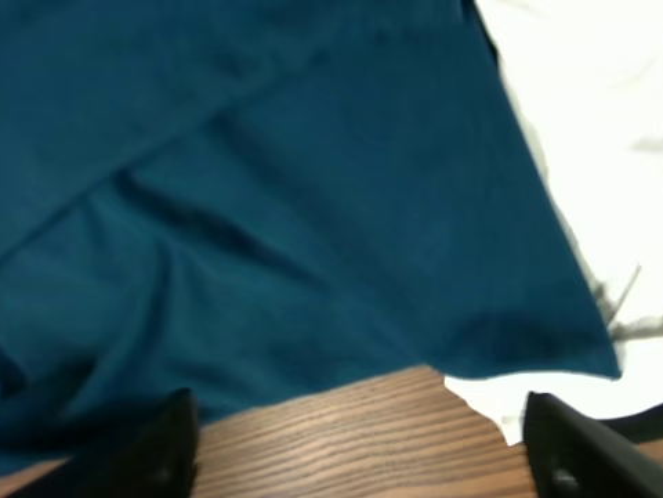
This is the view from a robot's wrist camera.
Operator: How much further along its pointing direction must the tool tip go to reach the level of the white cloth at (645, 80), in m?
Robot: About 0.14 metres
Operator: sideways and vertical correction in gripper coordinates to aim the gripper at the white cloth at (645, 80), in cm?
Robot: Right by 12 centimetres and up by 6 centimetres
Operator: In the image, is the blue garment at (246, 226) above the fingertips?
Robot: Yes
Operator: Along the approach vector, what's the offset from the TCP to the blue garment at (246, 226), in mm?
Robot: About 183 millimetres
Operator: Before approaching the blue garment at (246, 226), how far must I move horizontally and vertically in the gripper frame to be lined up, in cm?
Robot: Left by 8 centimetres and down by 3 centimetres
